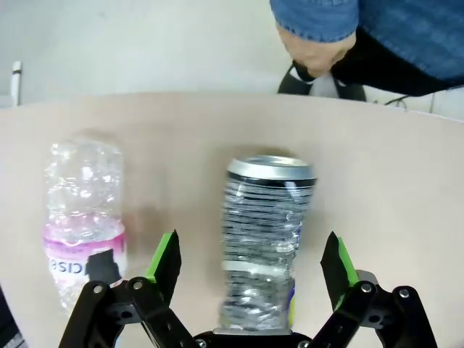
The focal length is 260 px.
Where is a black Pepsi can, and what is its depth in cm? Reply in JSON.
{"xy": [264, 239], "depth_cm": 13.0}
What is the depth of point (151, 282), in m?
0.099
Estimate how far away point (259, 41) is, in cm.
96.0
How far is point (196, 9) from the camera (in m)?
0.945
